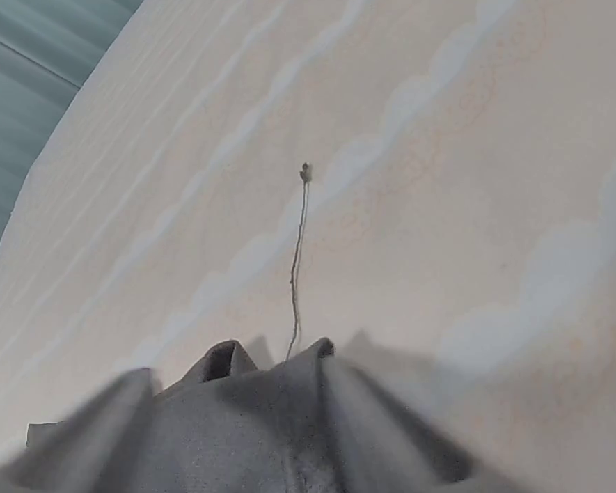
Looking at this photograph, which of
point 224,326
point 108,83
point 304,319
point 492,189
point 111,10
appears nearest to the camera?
point 492,189

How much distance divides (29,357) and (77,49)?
1416 millimetres

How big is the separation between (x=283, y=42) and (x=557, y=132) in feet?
0.53

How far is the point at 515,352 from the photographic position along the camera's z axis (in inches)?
3.29

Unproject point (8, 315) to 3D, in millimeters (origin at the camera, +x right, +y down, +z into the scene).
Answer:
(-458, 128, 447)

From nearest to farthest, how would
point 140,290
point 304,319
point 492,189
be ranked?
point 492,189, point 304,319, point 140,290

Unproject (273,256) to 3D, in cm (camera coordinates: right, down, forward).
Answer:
(-1.3, 0.4, 14.3)

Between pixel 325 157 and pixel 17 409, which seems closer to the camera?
pixel 325 157

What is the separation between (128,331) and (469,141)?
0.19 m

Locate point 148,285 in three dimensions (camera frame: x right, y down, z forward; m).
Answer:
(-0.090, 0.024, 0.196)

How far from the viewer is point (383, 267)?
0.11m

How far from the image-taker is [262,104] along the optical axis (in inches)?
7.34

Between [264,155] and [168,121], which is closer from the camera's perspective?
[264,155]

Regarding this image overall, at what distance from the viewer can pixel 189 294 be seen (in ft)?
0.55

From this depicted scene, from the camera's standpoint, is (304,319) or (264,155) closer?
(304,319)

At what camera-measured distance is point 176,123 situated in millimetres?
256

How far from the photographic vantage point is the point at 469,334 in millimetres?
92

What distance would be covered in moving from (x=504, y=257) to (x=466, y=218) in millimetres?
16

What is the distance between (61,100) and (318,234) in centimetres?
170.9

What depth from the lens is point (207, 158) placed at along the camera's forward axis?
20.4 cm

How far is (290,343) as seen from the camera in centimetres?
12.5

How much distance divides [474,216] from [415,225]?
0.02 metres

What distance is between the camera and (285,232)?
14.4 cm
